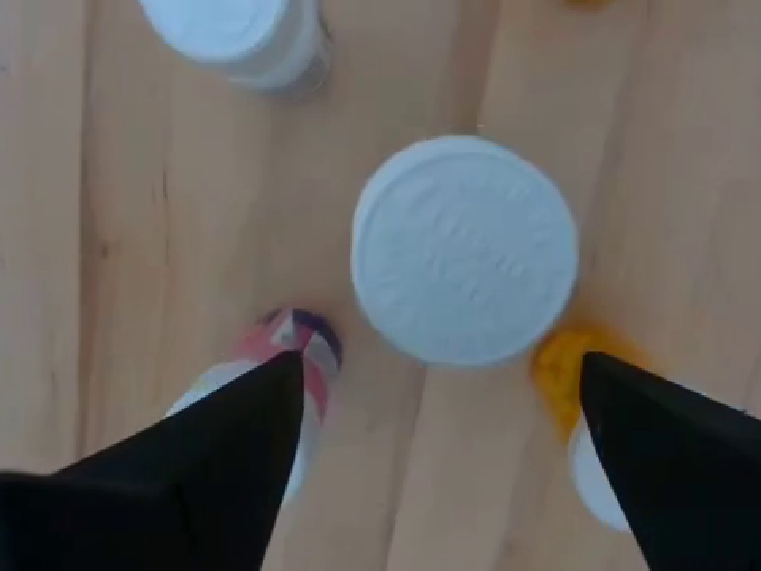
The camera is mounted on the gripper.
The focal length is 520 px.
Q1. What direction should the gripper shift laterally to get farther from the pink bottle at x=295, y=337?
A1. Right

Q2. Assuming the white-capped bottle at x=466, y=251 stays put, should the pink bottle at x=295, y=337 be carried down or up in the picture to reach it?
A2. Up

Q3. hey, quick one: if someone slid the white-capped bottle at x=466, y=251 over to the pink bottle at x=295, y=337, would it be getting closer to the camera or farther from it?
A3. Farther

